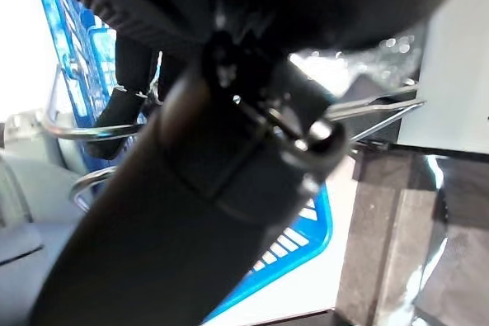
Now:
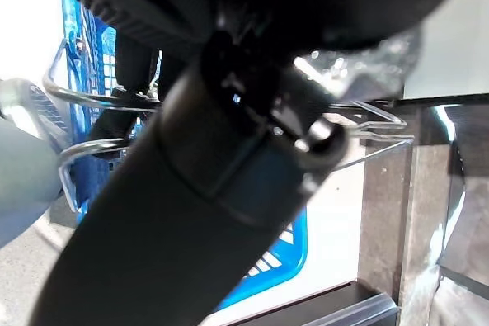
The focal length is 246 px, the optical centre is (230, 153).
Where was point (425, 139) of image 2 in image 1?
[413, 184]
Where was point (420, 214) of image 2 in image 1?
[400, 253]
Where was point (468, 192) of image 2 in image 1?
[449, 240]
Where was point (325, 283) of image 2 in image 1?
[303, 307]
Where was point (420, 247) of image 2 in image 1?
[397, 285]
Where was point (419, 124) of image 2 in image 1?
[409, 168]
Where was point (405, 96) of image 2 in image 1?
[399, 141]
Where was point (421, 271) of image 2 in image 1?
[396, 308]
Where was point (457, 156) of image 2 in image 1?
[442, 203]
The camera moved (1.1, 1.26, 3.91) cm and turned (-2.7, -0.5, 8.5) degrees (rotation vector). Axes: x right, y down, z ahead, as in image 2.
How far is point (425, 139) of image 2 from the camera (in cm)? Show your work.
In image 1: (413, 184)
Lens distortion: small
Without the rotation = (413, 184) rotated by (2.7, 0.5, -8.5) degrees = (418, 145)
Parallax in x = 418 − 425 = -7 px, too small to triangulate
Estimated depth ≈ 60.1 cm
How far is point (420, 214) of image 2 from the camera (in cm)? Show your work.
In image 1: (400, 253)
Lens distortion: small
Without the rotation = (400, 253) rotated by (2.7, 0.5, -8.5) degrees = (413, 214)
Parallax in x = 413 − 420 = -7 px, too small to triangulate
Estimated depth ≈ 62.6 cm
